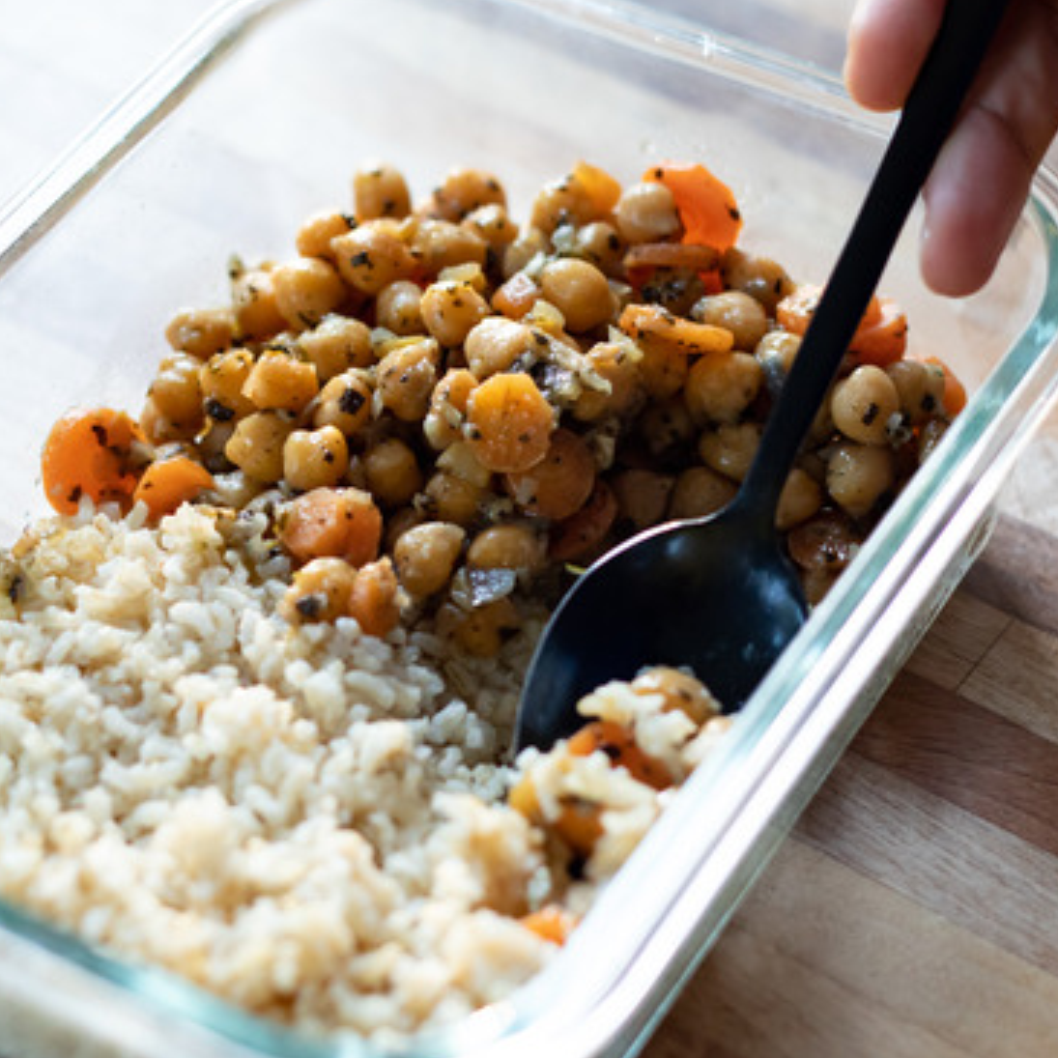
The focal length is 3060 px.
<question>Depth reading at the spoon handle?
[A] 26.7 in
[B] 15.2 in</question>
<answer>[B]</answer>
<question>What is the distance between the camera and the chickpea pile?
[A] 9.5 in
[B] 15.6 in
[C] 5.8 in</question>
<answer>[B]</answer>
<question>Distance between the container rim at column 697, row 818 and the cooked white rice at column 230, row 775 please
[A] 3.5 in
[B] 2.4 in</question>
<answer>[B]</answer>
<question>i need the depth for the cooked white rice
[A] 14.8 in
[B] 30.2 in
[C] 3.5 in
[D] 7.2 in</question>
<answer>[A]</answer>
